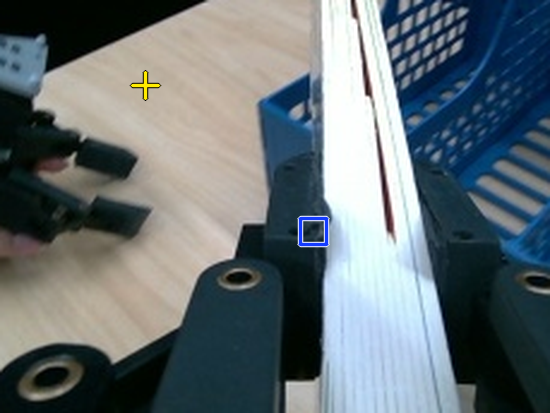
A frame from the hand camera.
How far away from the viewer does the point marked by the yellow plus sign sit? That's 49.5 cm.
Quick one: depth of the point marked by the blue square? Approximately 8.2 cm.
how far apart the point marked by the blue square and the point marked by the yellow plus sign ~44.8 cm
